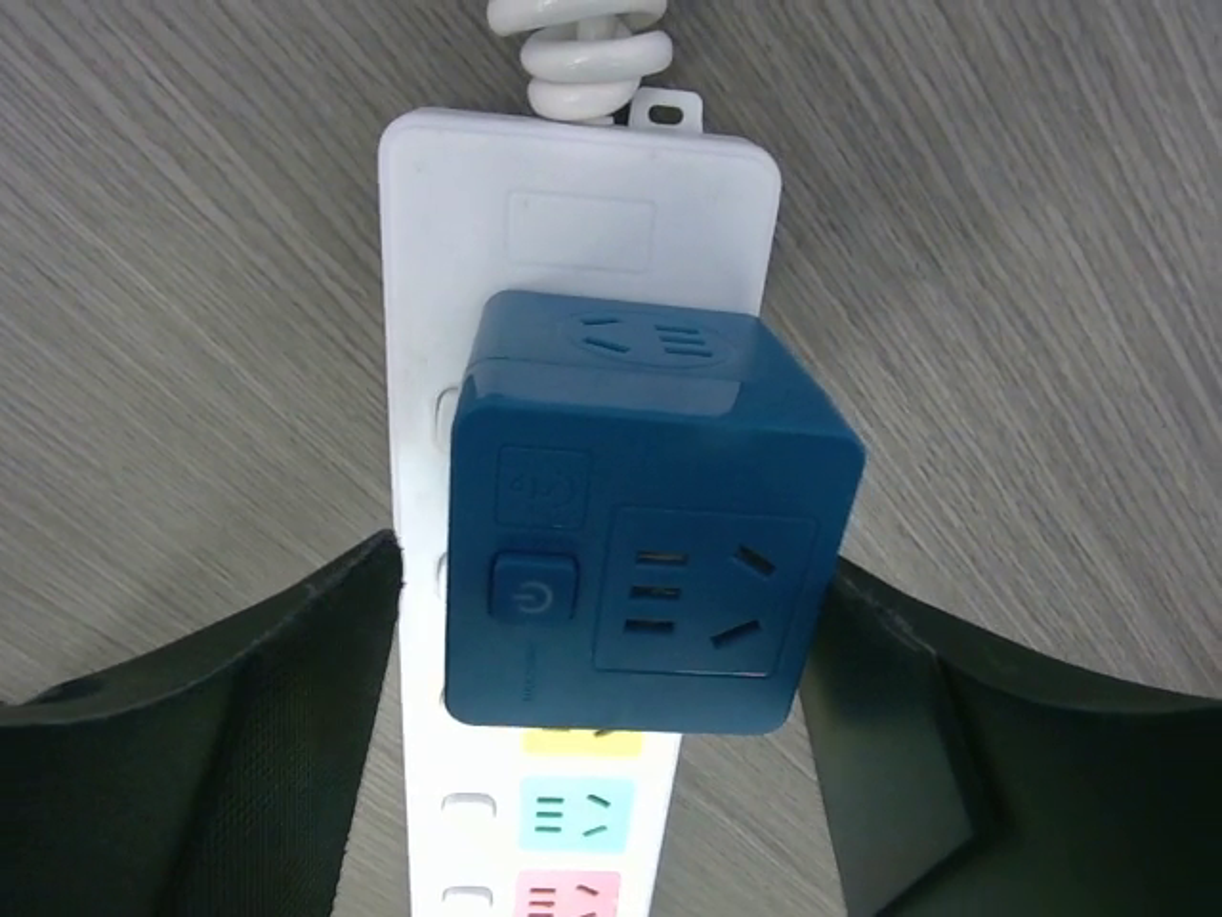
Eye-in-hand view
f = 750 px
Suppose a cable pulls the white power strip and the blue cube plug toward the lens at the same speed. Does the white power strip arrive first?
Answer: No.
If a gradient fades the image to black at its bottom edge, which of the blue cube plug or the white power strip would be dimmed more?
Answer: The white power strip.
With two side-by-side cameras at this spot, which would have the smaller pixel offset between views: the blue cube plug or the white power strip?
Answer: The white power strip.
